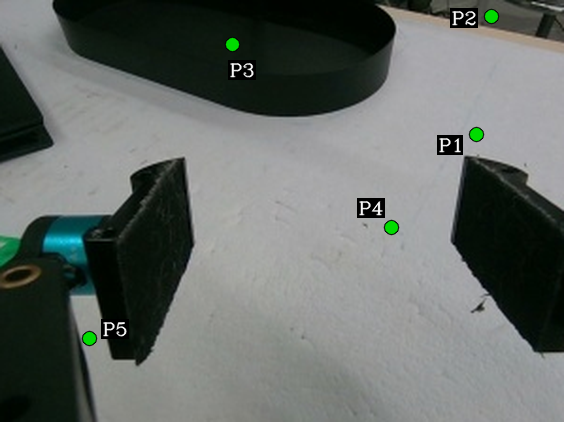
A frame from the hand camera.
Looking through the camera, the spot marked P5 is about 16.1 cm away.
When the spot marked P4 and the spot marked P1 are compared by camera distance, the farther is the spot marked P1.
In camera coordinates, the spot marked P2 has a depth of 188.3 cm.
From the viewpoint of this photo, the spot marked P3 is 34.5 cm away.
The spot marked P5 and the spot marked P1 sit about 23.4 cm from each other.
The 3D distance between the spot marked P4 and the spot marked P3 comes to 23.0 cm.
